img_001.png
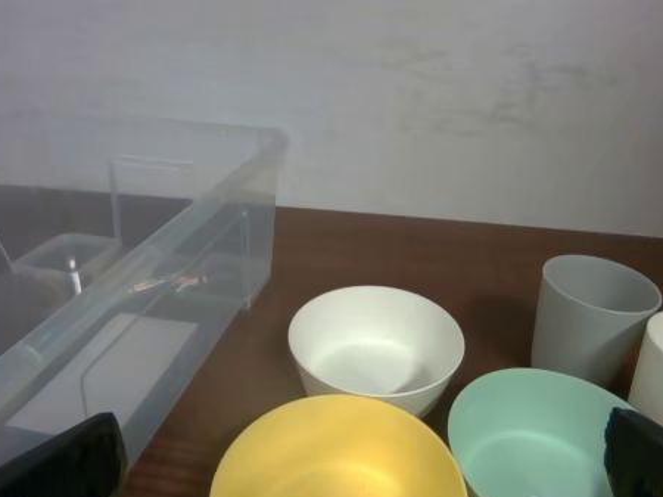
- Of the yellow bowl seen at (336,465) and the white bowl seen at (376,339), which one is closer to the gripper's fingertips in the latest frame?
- the yellow bowl
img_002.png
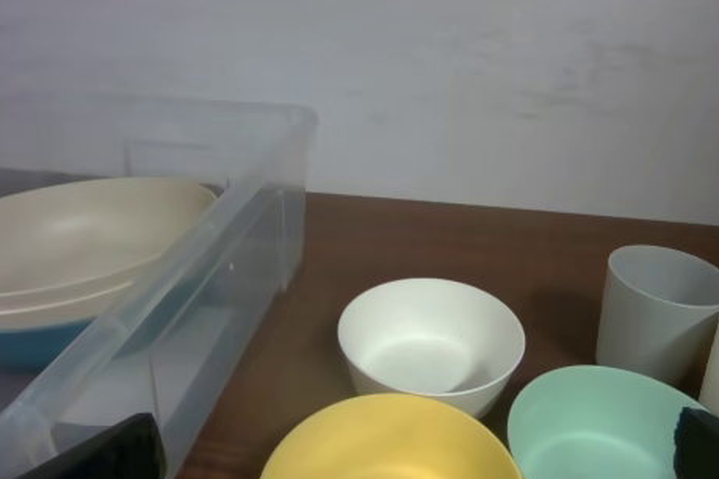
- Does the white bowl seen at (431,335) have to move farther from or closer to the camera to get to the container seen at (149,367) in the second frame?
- closer
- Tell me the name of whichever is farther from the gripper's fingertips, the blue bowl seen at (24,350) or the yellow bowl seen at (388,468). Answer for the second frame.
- the blue bowl
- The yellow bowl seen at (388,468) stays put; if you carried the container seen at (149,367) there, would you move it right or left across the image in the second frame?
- right
